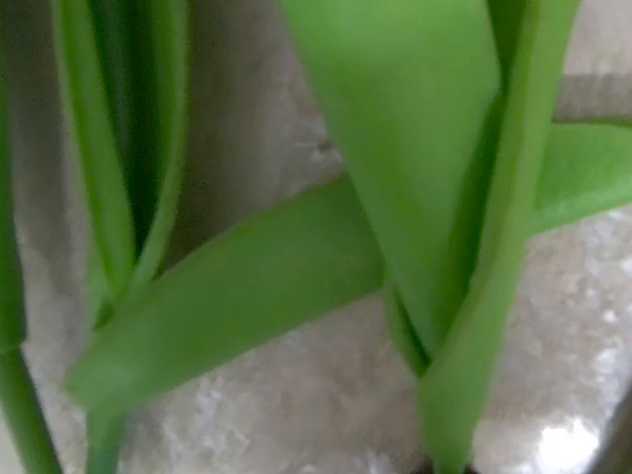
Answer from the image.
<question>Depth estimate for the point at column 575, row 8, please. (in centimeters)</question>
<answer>6 centimeters</answer>
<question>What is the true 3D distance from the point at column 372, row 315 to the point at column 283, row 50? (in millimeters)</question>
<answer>43 millimeters</answer>
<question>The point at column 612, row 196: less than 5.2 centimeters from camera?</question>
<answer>no</answer>
